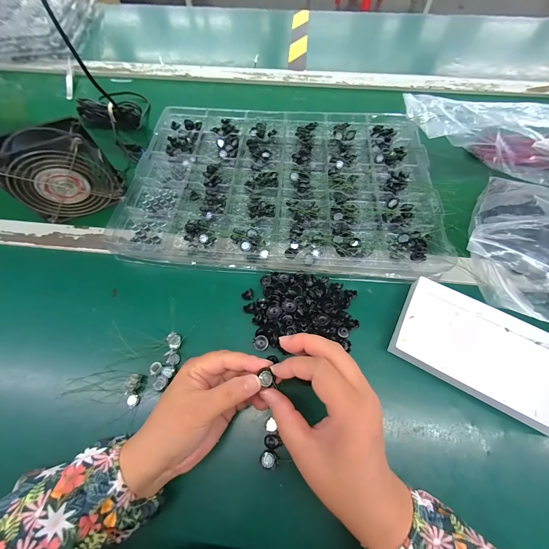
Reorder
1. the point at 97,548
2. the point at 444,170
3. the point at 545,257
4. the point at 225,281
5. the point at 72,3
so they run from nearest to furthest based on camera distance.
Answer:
the point at 97,548 < the point at 545,257 < the point at 225,281 < the point at 444,170 < the point at 72,3

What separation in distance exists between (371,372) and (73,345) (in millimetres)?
351

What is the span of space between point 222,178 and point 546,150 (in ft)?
1.675

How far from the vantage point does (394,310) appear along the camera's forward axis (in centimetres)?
32.9

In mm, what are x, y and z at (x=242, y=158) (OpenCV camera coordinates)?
(-51, -186, 419)

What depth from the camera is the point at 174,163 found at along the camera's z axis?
1.432 feet

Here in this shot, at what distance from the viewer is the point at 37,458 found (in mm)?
264

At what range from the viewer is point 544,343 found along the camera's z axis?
0.304 meters

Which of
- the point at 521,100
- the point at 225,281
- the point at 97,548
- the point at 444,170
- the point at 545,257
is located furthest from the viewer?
the point at 521,100

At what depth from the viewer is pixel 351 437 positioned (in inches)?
6.57

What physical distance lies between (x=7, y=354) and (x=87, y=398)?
0.129 m

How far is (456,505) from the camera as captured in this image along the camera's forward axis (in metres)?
0.246

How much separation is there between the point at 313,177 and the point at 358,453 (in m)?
0.369

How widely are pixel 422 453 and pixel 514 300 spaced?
0.590ft

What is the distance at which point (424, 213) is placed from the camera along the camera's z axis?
0.370 metres

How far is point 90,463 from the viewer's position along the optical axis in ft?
0.680

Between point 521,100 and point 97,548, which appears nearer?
point 97,548

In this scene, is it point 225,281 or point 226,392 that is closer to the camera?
point 226,392

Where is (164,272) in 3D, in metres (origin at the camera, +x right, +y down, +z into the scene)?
(-0.150, -0.002, 0.357)

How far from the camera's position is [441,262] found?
0.322 meters

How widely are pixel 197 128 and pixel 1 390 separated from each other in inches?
18.04

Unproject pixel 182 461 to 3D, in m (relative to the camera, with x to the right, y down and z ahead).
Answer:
(-0.074, 0.150, 0.211)

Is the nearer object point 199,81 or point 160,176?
point 160,176
